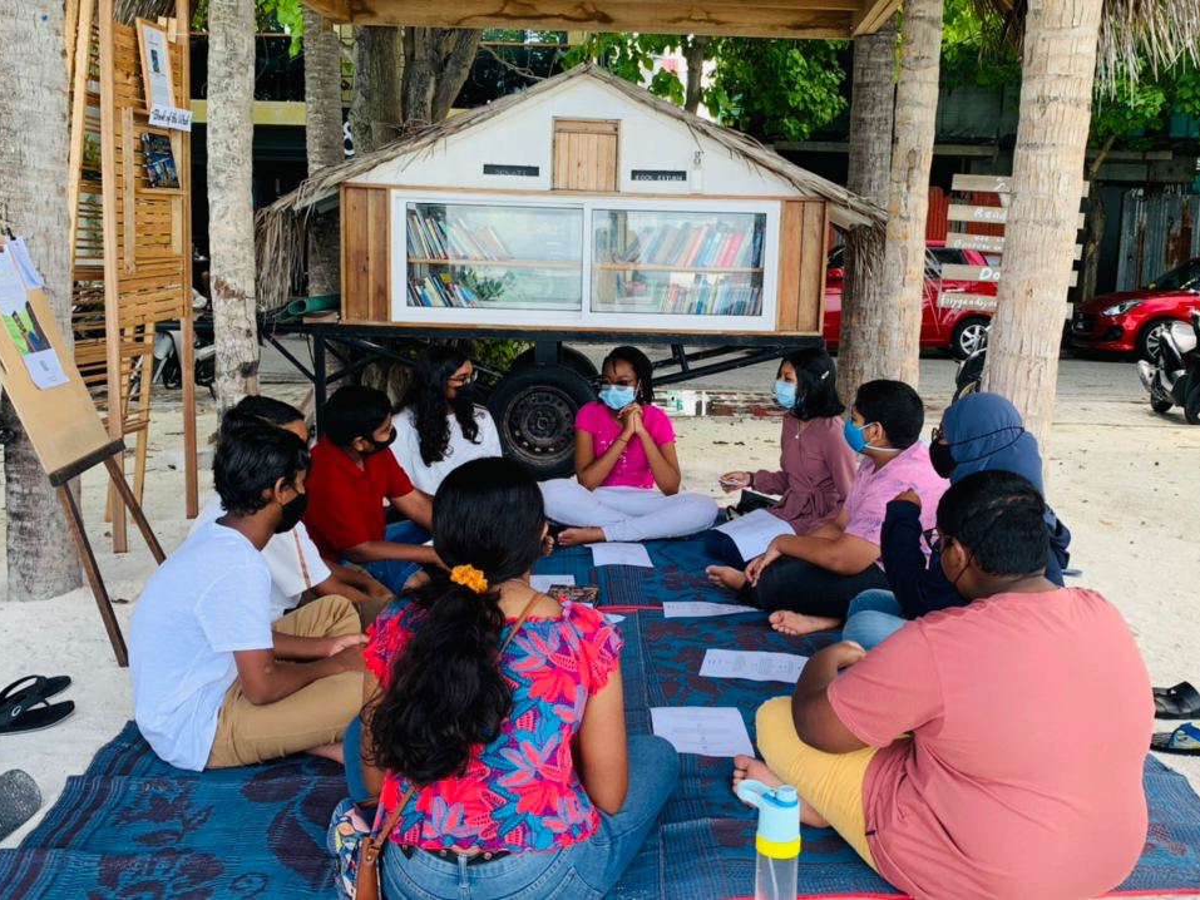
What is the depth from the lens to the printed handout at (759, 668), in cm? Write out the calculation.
Edge pixels: (701, 662), (803, 669)
Actual size parallel to the image plane ≈ 36.7 cm
Size in the image = √((803 − 701)² + (669 − 662)²) = 102 px
Focal length ≈ 1250 px
Depth = focal length × actual size / size in the image = 1250 × 36.7 / 102 = 449.8 cm
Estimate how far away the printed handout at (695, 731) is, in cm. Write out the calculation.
Edge pixels: (652, 731), (748, 733)
Actual size parallel to the image plane ≈ 30.7 cm
Size in the image = √((748 − 652)² + (733 − 731)²) = 96 px
Depth = focal length × actual size / size in the image = 1250 × 30.7 / 96 = 399.7 cm
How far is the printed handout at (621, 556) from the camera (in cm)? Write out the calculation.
Edge pixels: (591, 554), (649, 555)
Actual size parallel to the image plane ≈ 27.4 cm
Size in the image = √((649 − 591)² + (555 − 554)²) = 58 px
Depth = focal length × actual size / size in the image = 1250 × 27.4 / 58 = 590.5 cm
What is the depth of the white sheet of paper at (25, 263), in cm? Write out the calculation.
Edge pixels: (11, 237), (38, 289)
Actual size parallel to the image plane ≈ 23.6 cm
Size in the image = √((38 − 11)² + (289 − 237)²) = 59 px
Depth = focal length × actual size / size in the image = 1250 × 23.6 / 59 = 500.0 cm
